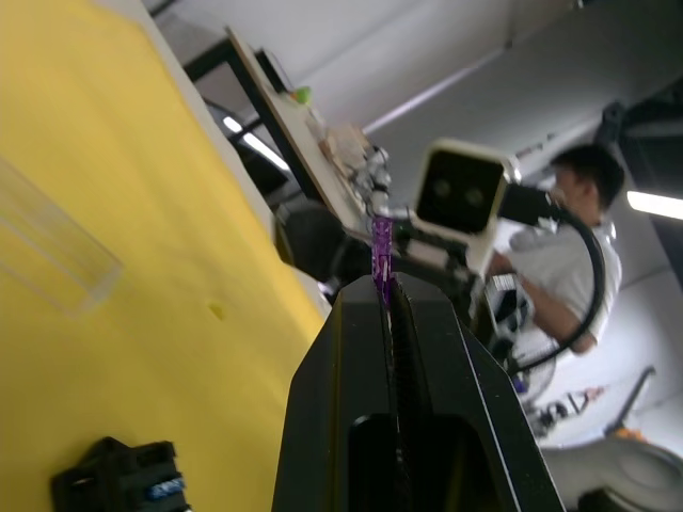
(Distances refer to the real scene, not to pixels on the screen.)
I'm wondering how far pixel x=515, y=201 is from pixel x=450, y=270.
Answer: Approximately 5.3 centimeters
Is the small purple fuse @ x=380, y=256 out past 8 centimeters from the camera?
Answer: Yes
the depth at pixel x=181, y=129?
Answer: Approximately 54.3 centimeters
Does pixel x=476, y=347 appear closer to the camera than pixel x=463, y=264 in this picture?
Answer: Yes
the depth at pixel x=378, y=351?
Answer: Approximately 6.5 centimeters
